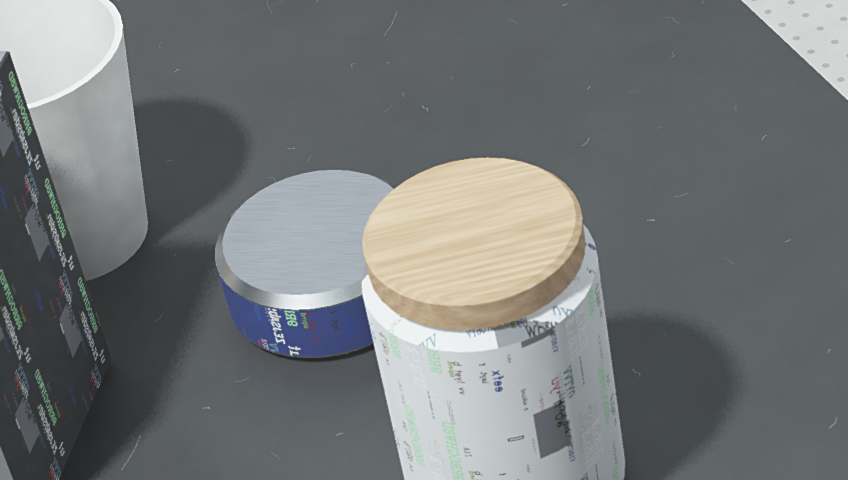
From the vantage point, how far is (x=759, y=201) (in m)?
0.97

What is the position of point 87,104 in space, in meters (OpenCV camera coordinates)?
(-0.136, -0.055, 0.934)

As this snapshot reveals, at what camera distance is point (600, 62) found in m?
1.06

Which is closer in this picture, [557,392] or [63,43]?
[557,392]

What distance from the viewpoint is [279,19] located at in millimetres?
1122

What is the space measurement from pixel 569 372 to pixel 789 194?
218 mm

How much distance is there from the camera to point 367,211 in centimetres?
94.8

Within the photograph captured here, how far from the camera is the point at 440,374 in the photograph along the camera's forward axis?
2.559 ft

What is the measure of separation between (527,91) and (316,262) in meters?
0.17

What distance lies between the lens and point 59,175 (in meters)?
0.95

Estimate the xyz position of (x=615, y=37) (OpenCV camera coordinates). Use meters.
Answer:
(0.089, -0.094, 1.071)

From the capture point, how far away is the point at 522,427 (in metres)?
0.79

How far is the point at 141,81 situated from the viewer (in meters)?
1.10

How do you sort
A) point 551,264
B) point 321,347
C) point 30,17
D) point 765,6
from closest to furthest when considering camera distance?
point 551,264, point 321,347, point 30,17, point 765,6

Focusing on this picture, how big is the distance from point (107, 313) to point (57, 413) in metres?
0.08

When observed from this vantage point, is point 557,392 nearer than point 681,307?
Yes

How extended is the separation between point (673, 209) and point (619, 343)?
82 mm

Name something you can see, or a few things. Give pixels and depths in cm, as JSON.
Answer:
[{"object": "jar", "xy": [491, 327], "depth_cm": 76.9}]
